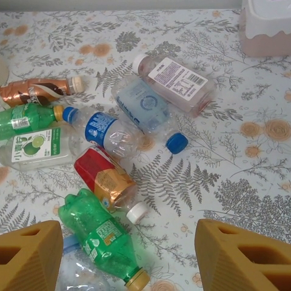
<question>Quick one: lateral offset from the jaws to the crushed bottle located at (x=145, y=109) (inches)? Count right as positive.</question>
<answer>+1.1</answer>
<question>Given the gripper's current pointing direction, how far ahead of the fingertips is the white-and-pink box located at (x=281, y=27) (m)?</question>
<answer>0.346</answer>
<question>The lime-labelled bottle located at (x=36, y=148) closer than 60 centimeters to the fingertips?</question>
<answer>yes</answer>
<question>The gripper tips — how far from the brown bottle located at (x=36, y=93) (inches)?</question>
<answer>17.0</answer>
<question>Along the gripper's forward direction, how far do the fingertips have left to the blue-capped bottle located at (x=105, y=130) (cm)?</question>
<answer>28.3</answer>
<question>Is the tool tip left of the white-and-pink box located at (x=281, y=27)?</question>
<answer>yes</answer>
